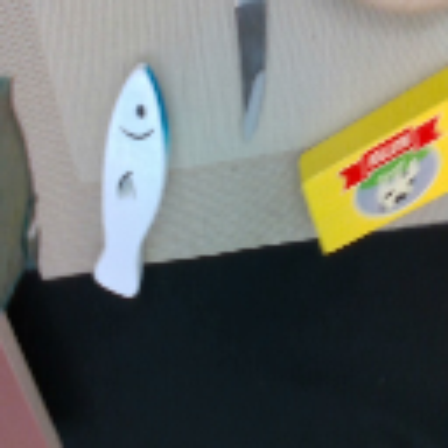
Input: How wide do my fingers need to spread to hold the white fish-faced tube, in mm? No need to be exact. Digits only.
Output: 30
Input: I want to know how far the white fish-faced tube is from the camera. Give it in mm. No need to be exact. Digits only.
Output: 216
